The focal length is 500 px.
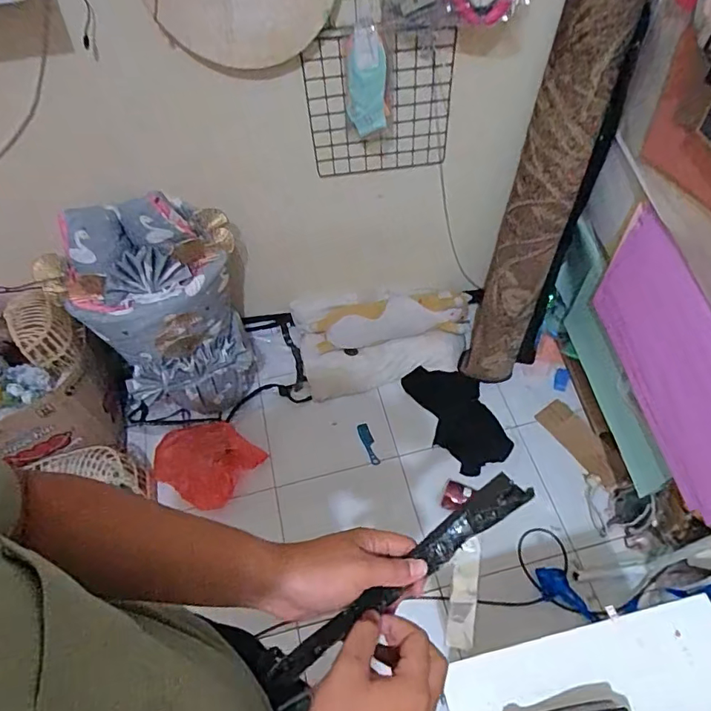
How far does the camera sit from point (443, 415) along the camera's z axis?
161.1 centimetres

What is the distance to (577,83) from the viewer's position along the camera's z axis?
1.094 metres

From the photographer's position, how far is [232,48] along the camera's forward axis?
102.8 cm

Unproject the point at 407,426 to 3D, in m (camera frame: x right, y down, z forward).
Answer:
(0.165, 0.227, 1.612)

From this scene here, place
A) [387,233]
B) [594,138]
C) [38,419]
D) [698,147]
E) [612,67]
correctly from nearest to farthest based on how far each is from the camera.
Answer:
[698,147] < [612,67] < [594,138] < [38,419] < [387,233]

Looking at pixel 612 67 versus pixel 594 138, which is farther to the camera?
pixel 594 138

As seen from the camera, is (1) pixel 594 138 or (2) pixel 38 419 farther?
(2) pixel 38 419

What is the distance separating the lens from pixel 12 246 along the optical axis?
4.528 feet

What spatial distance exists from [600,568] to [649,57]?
1226 millimetres

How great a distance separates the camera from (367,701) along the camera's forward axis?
0.371 meters

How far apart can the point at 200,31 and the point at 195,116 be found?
21.4 centimetres

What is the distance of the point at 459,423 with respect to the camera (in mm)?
1594

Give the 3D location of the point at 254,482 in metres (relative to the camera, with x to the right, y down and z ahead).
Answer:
(-0.306, 0.387, 1.533)

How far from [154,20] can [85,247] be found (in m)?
0.509

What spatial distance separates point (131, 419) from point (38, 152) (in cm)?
81.9

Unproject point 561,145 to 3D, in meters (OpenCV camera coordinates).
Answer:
(0.481, -0.490, 1.177)

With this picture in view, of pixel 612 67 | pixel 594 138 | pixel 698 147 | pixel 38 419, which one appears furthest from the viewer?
pixel 38 419

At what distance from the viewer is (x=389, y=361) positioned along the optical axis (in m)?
1.681

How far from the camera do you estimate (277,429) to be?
5.427ft

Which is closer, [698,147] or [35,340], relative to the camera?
[698,147]

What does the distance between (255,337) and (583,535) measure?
1.204 m

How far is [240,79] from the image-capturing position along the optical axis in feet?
3.592

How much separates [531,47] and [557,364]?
37.77 inches
